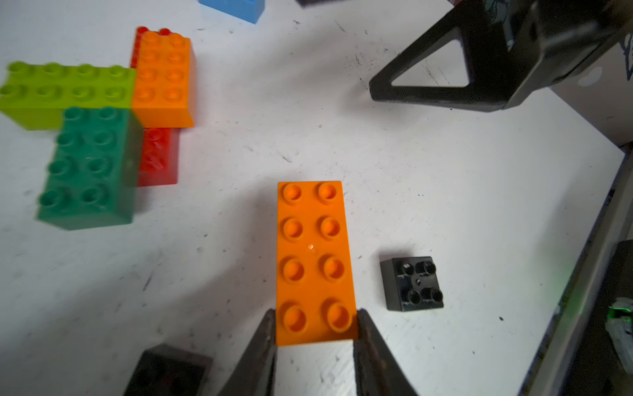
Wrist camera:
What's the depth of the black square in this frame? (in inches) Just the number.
5.9
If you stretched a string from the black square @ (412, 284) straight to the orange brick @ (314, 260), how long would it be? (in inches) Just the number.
3.7
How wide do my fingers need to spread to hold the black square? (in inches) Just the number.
1.4
